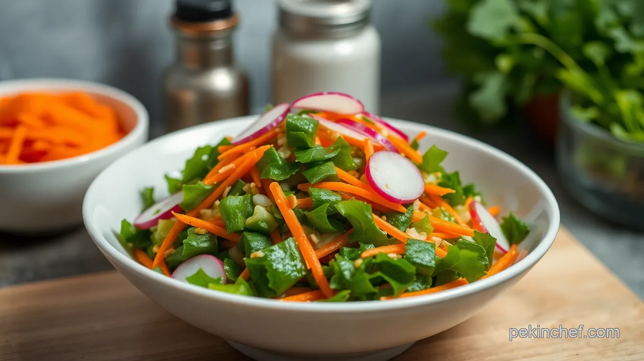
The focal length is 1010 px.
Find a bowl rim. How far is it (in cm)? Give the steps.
Position in the image: (340, 305)
Edges: (98, 248), (556, 234)
Size in pixels = √((556 − 98)² + (248 − 234)²) = 458 px
Physical size ≈ 19.4 cm
Depth = focal length × physical size ÷ size in pixels = 1010 × 19.4 ÷ 458 = 42.8 cm
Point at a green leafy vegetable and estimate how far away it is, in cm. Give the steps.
Position in the image: (276, 269)
Edges: (255, 287), (299, 250)
Size in pixels = √((299 − 255)² + (287 − 250)²) = 57 px
Physical size ≈ 2.5 cm
Depth = focal length × physical size ÷ size in pixels = 1010 × 2.5 ÷ 57 = 44.3 cm
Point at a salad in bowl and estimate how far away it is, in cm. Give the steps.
Position in the image: (320, 211)
Edges: (123, 221), (526, 228)
Size in pixels = √((526 − 123)² + (228 − 221)²) = 403 px
Physical size ≈ 18.9 cm
Depth = focal length × physical size ÷ size in pixels = 1010 × 18.9 ÷ 403 = 47.4 cm
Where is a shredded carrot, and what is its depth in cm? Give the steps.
Position in the image: (300, 239)
Edges: (272, 183), (329, 296)
Size in pixels = √((329 − 272)² + (296 − 183)²) = 127 px
Physical size ≈ 5.7 cm
Depth = focal length × physical size ÷ size in pixels = 1010 × 5.7 ÷ 127 = 45.3 cm
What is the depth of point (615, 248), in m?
0.645
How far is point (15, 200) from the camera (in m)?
0.575
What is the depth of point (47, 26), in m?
0.718
